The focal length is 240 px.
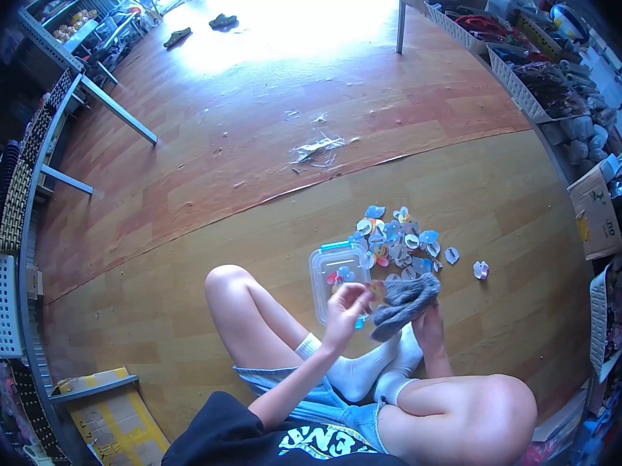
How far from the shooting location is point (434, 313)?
37.4 centimetres

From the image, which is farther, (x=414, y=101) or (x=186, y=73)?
(x=186, y=73)

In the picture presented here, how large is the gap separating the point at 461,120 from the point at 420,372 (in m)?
0.786

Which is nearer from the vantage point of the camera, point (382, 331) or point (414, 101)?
point (382, 331)

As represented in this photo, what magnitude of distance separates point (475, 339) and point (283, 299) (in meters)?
0.553

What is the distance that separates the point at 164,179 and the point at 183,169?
0.319ft

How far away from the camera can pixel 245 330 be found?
0.468m

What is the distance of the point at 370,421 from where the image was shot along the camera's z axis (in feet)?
1.060

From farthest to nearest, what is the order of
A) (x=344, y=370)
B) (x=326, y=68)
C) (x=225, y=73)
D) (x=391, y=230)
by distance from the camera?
(x=225, y=73) > (x=326, y=68) > (x=391, y=230) > (x=344, y=370)

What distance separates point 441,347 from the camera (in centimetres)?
35.8

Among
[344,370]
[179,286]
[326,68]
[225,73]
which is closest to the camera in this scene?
[344,370]

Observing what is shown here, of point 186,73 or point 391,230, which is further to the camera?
point 186,73

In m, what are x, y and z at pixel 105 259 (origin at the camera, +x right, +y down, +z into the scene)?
(-0.879, 0.112, 0.733)

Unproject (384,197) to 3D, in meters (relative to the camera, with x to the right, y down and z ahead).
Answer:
(0.198, -0.098, 0.622)

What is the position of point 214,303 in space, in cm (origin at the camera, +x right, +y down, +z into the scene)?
(-21.7, 15.9, 49.0)

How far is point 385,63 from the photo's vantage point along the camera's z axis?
0.734 metres

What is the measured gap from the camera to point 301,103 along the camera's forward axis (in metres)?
0.741

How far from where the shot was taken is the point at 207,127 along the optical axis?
0.786 meters

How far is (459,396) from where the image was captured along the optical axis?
0.179 metres

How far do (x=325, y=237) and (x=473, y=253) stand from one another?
41.6cm

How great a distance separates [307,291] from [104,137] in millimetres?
1452

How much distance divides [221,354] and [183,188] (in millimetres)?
560

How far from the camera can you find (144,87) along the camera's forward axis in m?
0.957
